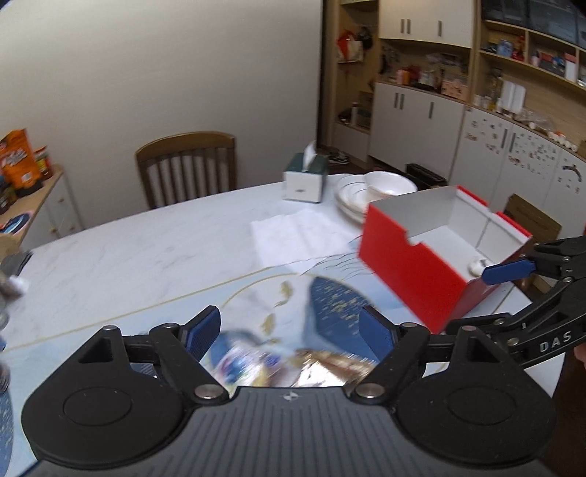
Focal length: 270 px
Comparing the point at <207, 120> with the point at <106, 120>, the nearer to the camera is the point at <106, 120>.
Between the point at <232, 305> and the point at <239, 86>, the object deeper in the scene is the point at <239, 86>.
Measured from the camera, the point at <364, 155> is 277.6 centimeters away.
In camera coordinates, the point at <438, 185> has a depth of 193.2 centimeters.
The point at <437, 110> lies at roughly 179.3 centimeters from the camera.
